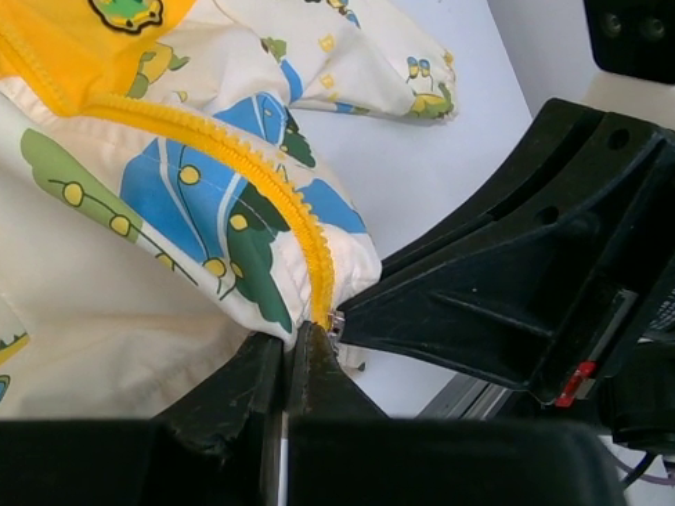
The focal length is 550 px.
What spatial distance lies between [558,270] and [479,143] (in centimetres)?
42.4

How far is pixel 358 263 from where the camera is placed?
172mm

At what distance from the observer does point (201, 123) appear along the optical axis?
0.145m

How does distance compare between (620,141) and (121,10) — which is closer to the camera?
(620,141)

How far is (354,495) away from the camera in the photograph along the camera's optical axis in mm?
31

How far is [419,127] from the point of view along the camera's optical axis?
1.693 feet

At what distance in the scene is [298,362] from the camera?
109 mm

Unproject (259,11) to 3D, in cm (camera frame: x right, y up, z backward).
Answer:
(-5.3, 16.2, -36.9)

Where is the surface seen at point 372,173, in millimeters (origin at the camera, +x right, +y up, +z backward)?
(28, 64, -446)

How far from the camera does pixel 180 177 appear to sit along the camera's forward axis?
13.9cm

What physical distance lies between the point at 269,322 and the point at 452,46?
21.79 inches

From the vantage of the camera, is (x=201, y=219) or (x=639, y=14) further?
(x=639, y=14)

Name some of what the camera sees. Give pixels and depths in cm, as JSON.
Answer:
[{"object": "yellow zipper", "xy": [245, 165], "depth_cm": 14.2}]

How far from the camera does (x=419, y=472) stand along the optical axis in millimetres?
32

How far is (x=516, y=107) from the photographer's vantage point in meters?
0.689

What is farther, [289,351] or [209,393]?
[289,351]

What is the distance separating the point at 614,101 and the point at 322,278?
0.459 ft

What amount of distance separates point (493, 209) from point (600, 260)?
0.039 m
